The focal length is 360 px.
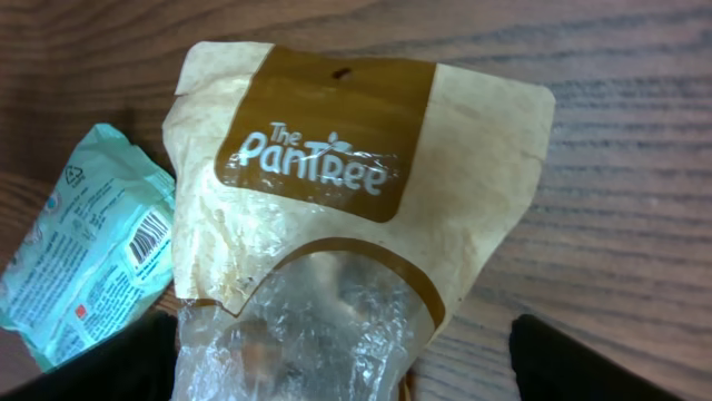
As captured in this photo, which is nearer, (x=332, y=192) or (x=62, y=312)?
(x=332, y=192)

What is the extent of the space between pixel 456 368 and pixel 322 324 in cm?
6.5

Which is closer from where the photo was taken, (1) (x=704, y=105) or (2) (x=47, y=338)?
(1) (x=704, y=105)

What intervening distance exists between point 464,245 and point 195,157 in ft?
0.342

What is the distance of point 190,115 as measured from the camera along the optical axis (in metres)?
0.143

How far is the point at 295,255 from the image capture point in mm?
128

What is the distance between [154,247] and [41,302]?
0.075 metres

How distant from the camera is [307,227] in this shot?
12.7cm

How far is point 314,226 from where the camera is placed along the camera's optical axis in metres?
0.126

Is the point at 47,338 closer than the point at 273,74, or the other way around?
the point at 273,74

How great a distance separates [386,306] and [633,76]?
0.116 m

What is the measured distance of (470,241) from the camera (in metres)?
0.128

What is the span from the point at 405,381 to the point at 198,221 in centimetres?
10.8

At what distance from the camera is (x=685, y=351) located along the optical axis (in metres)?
0.125

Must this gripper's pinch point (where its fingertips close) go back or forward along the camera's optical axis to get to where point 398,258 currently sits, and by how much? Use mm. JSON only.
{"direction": "forward", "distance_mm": 25}

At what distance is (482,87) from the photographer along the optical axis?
0.132 metres

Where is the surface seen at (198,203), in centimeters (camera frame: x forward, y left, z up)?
(13.4, 5.8, -0.2)

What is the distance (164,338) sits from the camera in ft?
0.258

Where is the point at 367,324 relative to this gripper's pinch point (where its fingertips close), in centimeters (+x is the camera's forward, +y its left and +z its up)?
(2.9, -0.5, -0.8)

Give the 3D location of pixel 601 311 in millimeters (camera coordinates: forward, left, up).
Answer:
(131, -91, -41)

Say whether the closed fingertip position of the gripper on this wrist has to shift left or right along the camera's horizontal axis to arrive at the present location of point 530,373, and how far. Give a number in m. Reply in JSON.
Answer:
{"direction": "right", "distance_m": 0.041}

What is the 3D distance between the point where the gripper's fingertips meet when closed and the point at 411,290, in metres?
0.033

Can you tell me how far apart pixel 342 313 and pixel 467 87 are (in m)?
0.093

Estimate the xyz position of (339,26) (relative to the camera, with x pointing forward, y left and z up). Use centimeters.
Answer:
(15.2, 0.5, 7.3)

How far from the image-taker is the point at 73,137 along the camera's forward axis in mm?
204
